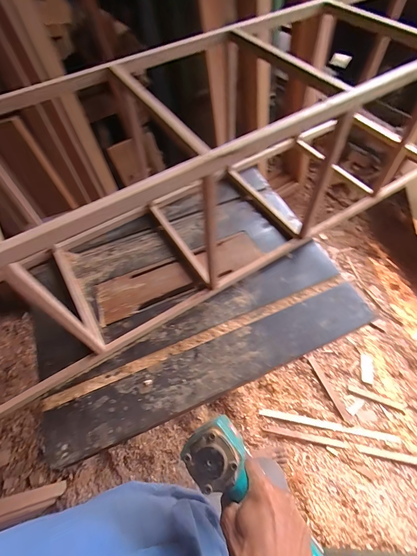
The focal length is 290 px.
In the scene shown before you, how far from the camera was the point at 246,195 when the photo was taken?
92.2cm

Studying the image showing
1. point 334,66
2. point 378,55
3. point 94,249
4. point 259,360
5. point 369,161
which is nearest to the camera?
point 259,360

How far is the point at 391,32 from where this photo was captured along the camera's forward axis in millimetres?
919

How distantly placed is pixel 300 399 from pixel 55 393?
3.307 feet

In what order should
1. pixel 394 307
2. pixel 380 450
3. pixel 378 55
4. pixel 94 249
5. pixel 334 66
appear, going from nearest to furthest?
pixel 94 249 < pixel 378 55 < pixel 380 450 < pixel 394 307 < pixel 334 66

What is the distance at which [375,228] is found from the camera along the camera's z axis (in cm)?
174.3

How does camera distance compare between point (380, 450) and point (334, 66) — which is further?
point (334, 66)

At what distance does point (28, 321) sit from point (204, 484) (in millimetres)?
1514

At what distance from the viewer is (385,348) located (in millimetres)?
1355

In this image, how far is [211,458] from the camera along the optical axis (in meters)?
0.309

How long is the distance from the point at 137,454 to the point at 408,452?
3.524 feet

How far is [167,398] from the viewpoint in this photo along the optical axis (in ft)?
2.008

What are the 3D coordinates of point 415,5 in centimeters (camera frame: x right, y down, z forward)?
(61.7, -81.3, 85.6)

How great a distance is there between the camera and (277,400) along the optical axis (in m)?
1.256

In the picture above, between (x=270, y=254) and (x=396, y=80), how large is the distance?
0.420 meters

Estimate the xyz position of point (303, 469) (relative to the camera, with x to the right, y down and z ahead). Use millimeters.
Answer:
(355, 717, 1075)

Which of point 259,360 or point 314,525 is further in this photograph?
point 314,525

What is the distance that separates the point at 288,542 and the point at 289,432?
1004 mm

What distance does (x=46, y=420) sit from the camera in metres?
0.601

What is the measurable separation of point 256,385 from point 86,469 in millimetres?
767

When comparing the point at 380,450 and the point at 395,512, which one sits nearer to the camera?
the point at 395,512

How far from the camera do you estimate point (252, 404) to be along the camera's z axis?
3.985 feet

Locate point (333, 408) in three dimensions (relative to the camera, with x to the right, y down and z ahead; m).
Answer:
(0.533, 0.557, 1.221)
